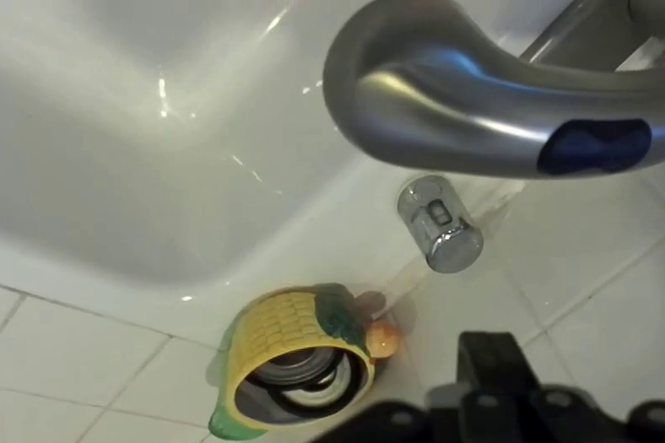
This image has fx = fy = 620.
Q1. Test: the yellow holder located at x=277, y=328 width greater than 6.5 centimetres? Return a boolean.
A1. True

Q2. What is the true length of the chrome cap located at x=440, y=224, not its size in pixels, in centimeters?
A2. 7.3 centimetres

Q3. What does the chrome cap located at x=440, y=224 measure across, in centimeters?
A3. 4.0 centimetres

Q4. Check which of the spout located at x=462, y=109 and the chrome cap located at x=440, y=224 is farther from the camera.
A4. The chrome cap

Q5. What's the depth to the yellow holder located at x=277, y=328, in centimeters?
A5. 44.9 centimetres

